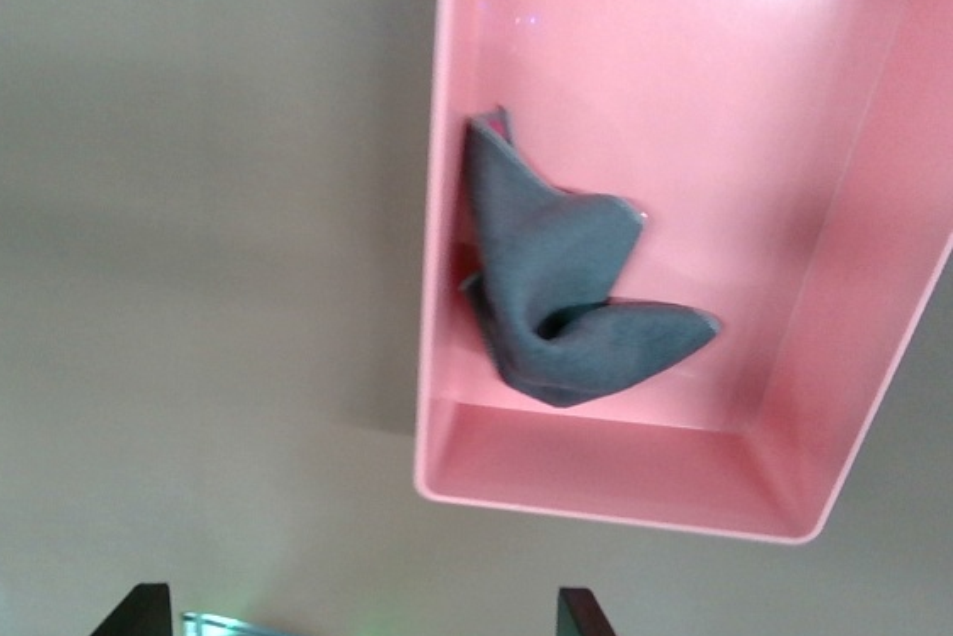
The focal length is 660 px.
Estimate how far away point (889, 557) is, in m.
0.504
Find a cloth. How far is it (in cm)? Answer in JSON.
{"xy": [563, 301], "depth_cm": 39.9}
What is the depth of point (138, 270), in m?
0.476
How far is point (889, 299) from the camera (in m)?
0.333
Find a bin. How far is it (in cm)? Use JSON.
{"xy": [614, 506], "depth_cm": 40.5}
